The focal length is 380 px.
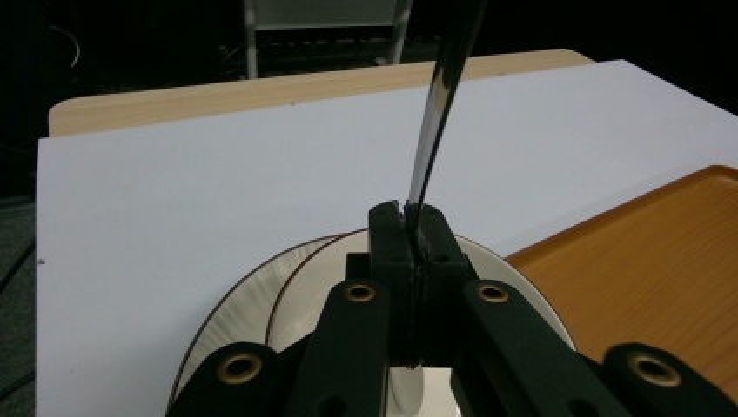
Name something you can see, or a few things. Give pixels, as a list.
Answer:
- spoon [434,148]

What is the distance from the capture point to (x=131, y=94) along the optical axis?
38.3 centimetres

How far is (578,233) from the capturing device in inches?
11.67

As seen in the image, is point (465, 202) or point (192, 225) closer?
point (192, 225)

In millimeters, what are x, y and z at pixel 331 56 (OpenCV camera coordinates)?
(-196, -794, 1962)

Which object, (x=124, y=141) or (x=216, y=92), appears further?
(x=216, y=92)

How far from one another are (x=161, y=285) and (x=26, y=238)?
1097 mm

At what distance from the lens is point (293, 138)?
1.115 feet

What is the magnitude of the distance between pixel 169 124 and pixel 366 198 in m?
0.186

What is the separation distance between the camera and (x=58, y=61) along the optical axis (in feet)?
3.169

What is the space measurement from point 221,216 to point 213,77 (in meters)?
1.353

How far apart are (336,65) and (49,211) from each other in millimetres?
1810

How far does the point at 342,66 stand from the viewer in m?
1.902

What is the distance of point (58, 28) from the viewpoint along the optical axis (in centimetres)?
112.3

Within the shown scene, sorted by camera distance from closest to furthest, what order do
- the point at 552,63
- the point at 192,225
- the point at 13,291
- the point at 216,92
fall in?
the point at 192,225, the point at 216,92, the point at 552,63, the point at 13,291

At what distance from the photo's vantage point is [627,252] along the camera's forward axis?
29.5cm

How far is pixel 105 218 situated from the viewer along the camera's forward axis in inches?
9.73

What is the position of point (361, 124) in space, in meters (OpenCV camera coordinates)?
(-0.008, -0.083, 0.371)
